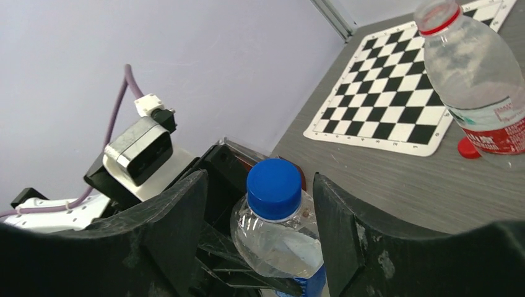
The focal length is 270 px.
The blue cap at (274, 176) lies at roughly 14.0 cm from the camera.
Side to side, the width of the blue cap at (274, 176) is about 2.8 cm.
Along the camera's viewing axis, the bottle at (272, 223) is 15.8 cm out.
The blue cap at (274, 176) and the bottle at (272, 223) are 3.4 cm apart.
